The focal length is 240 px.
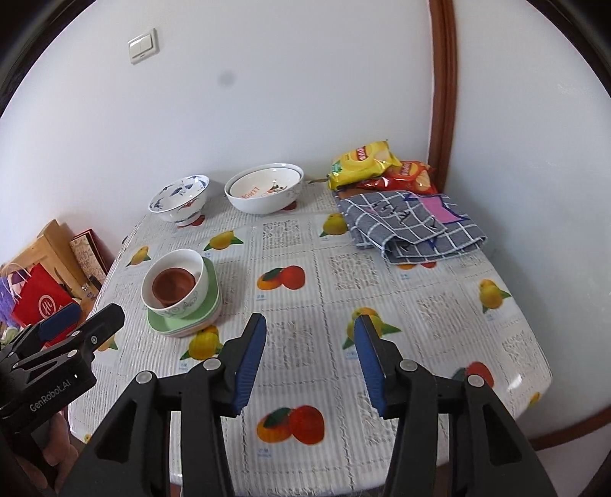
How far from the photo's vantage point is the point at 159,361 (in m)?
0.295

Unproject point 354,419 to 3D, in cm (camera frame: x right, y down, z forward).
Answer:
(5.3, 19.2, 23.5)

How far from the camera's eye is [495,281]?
0.346 metres

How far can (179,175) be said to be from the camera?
595mm

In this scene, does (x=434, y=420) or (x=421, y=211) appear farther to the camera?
(x=421, y=211)

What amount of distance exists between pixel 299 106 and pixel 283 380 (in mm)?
613

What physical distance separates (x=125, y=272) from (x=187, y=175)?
33.3 centimetres

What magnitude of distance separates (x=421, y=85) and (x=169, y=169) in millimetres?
785

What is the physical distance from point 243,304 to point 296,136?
468 mm

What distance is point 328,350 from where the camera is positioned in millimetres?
304

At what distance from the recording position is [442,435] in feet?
0.633

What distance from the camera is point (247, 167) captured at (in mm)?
623

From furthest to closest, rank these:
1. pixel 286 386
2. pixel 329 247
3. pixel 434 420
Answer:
pixel 329 247 > pixel 286 386 > pixel 434 420

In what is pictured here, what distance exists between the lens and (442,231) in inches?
16.05

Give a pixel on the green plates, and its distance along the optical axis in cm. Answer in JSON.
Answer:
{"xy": [173, 325], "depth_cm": 31.3}

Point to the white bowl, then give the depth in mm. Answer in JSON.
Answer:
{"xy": [191, 300], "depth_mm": 305}

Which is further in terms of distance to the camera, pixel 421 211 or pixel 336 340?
pixel 421 211

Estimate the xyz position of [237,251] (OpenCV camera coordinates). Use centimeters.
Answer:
(-14.9, -1.8, 46.3)

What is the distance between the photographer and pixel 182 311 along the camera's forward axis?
0.302 metres
